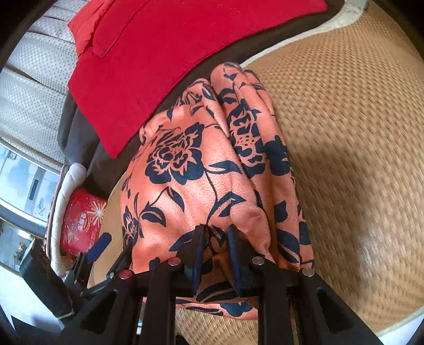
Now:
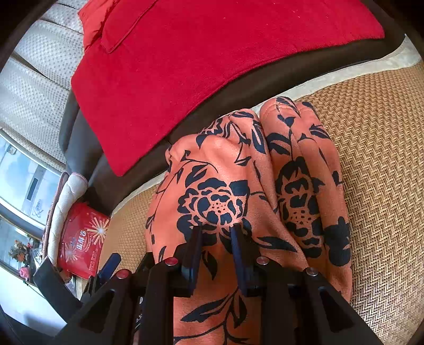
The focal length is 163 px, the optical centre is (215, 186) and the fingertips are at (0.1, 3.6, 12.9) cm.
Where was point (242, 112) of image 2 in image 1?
[196, 81]
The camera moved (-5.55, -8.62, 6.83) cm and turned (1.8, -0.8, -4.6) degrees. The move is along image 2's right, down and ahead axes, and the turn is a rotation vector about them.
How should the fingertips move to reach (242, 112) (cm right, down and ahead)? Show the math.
Same point in image 1: (196, 81)
Lens distortion: too large to triangulate
Depth by eye ≈ 15.0 cm
Right of the camera ≈ 2.7 cm
Down from the camera ≈ -7.5 cm
From the fingertips = (right, down, depth) - fingertips = (2.7, -7.5, 15.0) - (0.1, 3.6, 12.9) = (2.6, -11.1, 2.1) cm
If I closed now, would that point be between the fingertips? no
